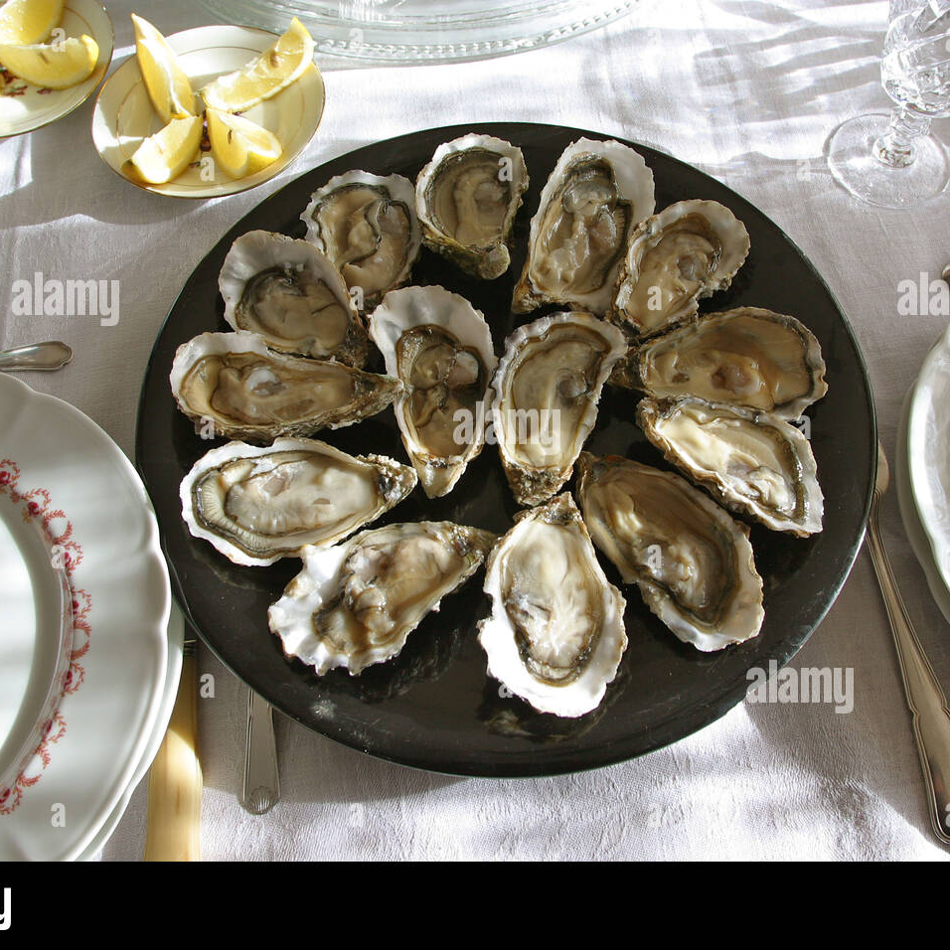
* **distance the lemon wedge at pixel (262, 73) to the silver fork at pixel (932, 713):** 0.443 metres
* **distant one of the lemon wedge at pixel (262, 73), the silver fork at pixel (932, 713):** The lemon wedge
